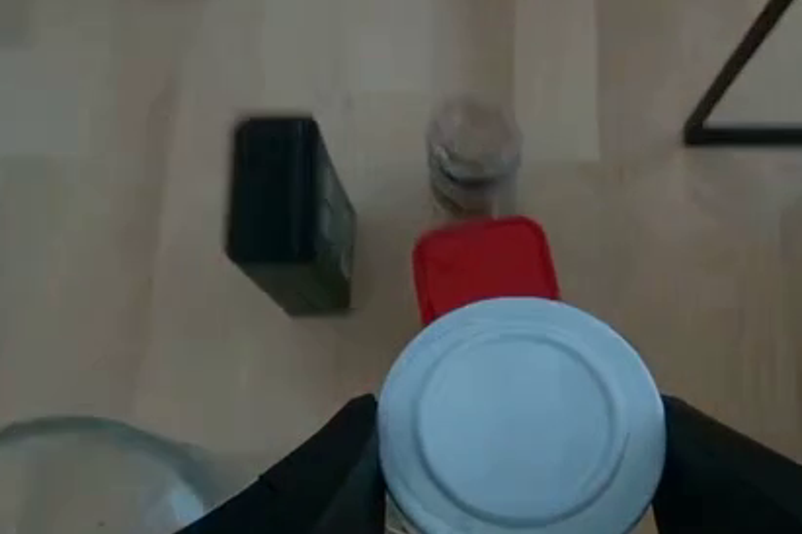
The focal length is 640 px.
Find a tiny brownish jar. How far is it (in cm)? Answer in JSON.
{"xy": [473, 151], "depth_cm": 26.0}
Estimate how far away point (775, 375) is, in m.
0.293
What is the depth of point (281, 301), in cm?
27.0
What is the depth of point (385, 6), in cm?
34.2
